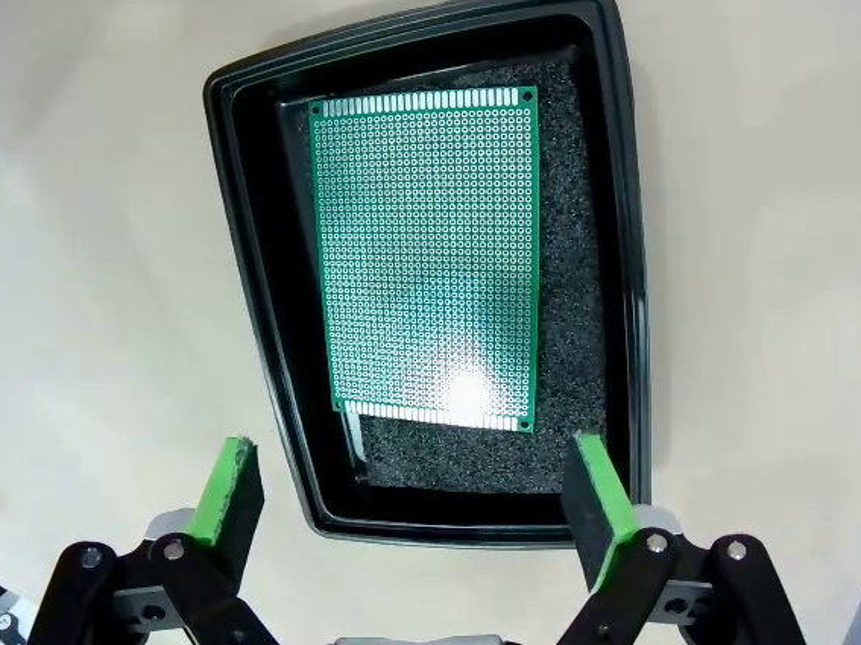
Compared with the black tray near (x=254, y=97), the green PCB near (x=427, y=196) sits to the right in the photo.
The vertical direction in the picture that takes the green PCB near (x=427, y=196) to the black tray near (x=254, y=97) is up.
